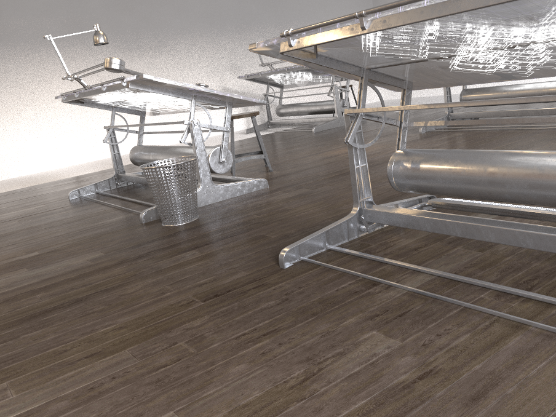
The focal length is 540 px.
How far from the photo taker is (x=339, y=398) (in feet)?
4.28

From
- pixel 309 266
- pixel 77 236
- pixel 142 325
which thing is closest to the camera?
pixel 142 325

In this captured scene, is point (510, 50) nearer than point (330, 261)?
Yes

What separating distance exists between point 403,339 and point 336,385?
273 millimetres

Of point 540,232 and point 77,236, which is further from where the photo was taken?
point 77,236

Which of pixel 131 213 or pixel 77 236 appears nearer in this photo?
pixel 77 236

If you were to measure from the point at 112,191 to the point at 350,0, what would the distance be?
7.70m

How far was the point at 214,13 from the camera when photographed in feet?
29.9

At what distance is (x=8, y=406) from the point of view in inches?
59.7

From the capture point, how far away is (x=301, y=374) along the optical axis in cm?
143

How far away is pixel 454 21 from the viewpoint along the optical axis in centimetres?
158

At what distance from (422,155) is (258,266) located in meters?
0.84

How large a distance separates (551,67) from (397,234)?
917 mm

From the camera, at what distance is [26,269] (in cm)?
287

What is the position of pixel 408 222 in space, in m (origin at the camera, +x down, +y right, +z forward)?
(0.06, 0.54, 2.23)

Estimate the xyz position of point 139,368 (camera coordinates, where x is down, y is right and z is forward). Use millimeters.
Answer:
(463, -400, 1609)

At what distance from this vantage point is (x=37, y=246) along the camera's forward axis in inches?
130

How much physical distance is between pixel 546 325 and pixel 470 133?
3.87 metres

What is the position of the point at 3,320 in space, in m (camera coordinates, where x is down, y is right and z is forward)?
(0.44, -1.07, 2.17)

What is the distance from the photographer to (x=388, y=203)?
255 cm

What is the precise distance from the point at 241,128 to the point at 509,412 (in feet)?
28.8

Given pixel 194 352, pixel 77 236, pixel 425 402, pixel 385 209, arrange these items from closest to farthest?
1. pixel 425 402
2. pixel 194 352
3. pixel 385 209
4. pixel 77 236

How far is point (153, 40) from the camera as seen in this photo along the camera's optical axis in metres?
8.55
